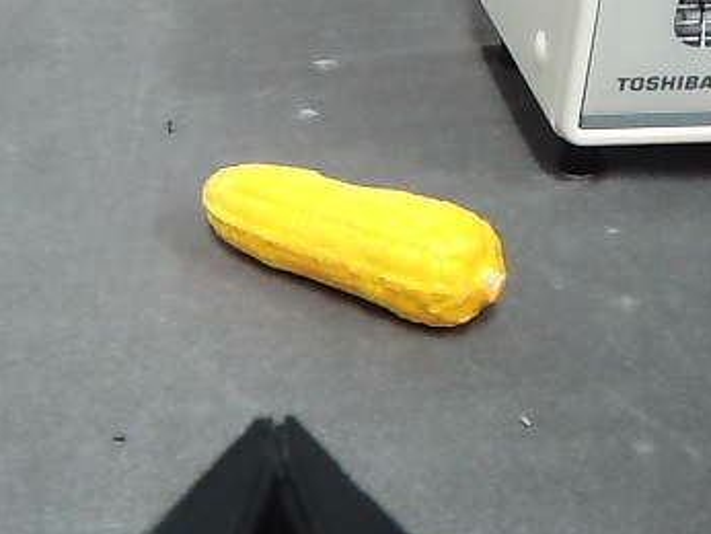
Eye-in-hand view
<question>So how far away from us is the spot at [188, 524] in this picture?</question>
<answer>About 3.8 in.</answer>
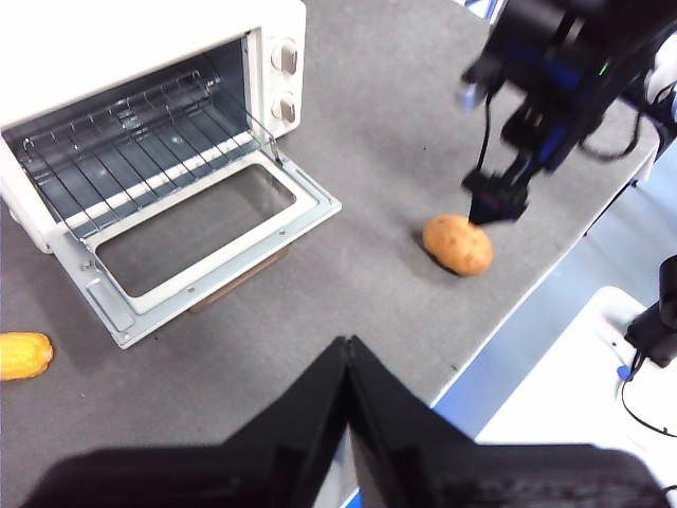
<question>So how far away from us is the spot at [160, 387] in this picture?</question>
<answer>About 19.5 in.</answer>
